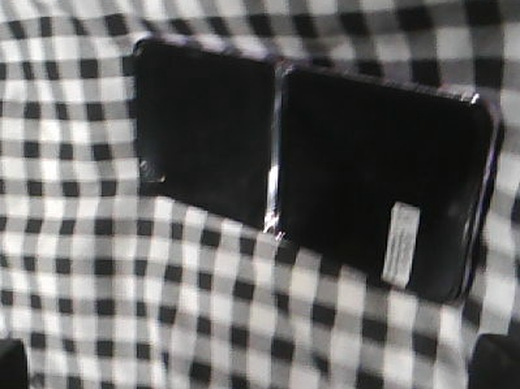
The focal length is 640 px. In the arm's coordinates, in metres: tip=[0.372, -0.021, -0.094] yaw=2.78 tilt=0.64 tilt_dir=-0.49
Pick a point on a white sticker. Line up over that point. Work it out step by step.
White sticker: pixel (400, 243)
Spot straight below the gripper: (463, 235)
Error right in the picture: about -0.022 m
Error up in the picture: about -0.008 m
Picture right, in the arm's axes = (cos(yaw), sin(yaw)) = (cos(2.78), sin(2.78)) = (-0.935, 0.354)
Picture up, in the arm's axes = (-sin(yaw), cos(yaw)) = (-0.354, -0.935)
Move = error right * picture right + error up * picture up = -0.022 * (-0.935, 0.354) + (-0.008) * (-0.354, -0.935) = (0.023, 0.000) m
New position = tip + move = (0.372, -0.021) + (0.023, 0.000) = (0.395, -0.021) m
Length of the move = sqrt(0.023^2 + 0.000^2) = 0.023 m
Lined up before moving (within 0.02 m)? 0.023 >= 0.02, so no
